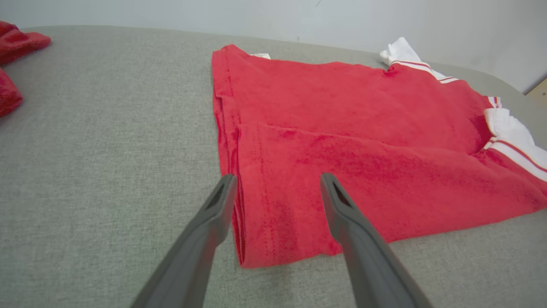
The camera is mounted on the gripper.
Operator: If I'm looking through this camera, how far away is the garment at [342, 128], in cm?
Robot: The camera is 20 centimeters from the garment at [342, 128].
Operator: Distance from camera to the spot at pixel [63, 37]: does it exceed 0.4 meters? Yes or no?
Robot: no
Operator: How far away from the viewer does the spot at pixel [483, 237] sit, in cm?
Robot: It's roughly 16 centimeters from the lens.
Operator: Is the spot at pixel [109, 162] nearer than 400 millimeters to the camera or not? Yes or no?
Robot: yes
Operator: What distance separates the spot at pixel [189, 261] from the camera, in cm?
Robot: Somewhere near 6 centimeters.
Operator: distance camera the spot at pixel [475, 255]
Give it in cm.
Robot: Maybe 15 centimeters.
